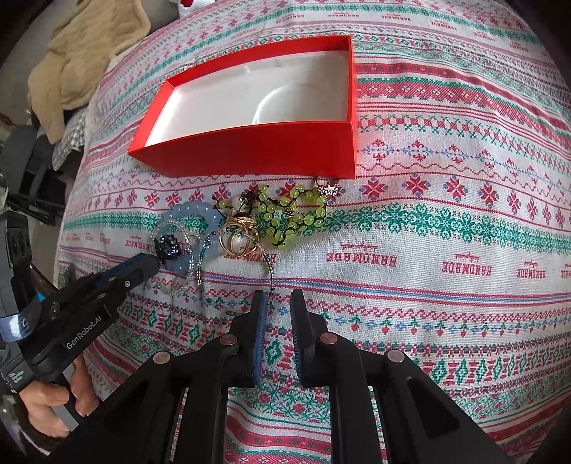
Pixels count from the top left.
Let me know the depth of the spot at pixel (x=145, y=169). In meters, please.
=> 0.199m
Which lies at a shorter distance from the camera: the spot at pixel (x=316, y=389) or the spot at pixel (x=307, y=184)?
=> the spot at pixel (x=316, y=389)
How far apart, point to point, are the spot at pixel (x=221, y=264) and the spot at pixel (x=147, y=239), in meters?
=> 0.099m
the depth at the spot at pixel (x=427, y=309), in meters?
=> 0.106m
